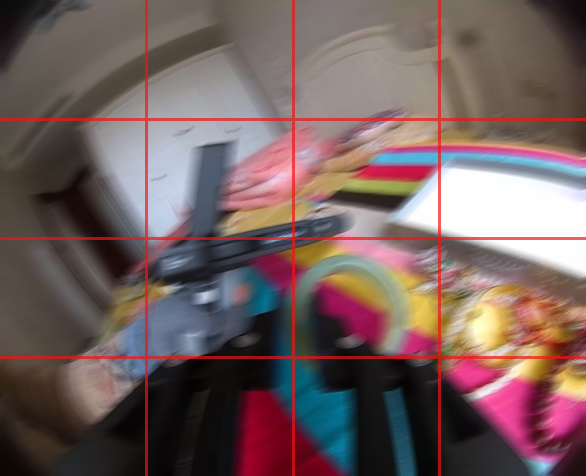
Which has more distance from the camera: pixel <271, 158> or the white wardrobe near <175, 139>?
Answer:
The white wardrobe near <175, 139>.
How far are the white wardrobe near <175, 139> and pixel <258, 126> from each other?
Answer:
It comes to 0.85 metres.
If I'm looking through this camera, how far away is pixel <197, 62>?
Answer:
It's 1.60 metres away.
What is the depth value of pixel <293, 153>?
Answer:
Depth: 1.15 metres.
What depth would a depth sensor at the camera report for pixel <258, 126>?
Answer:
About 2.12 metres.
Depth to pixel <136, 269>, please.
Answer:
It's about 1.30 metres away.
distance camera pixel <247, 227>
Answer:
1.06 metres from the camera.
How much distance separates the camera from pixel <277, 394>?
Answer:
I'd say 0.15 metres.
